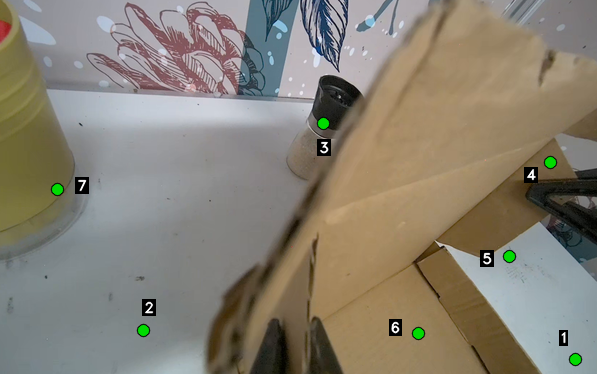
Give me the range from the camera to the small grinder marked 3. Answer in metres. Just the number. 0.308
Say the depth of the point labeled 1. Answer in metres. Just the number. 0.365
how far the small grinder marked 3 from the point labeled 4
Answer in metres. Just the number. 0.219
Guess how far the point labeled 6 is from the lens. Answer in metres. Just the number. 0.288
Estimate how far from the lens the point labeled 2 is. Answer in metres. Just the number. 0.201
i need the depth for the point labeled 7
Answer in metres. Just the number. 0.192
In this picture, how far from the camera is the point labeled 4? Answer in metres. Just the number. 0.223
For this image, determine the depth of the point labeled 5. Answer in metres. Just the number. 0.455
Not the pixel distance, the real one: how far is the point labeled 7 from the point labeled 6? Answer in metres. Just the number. 0.383
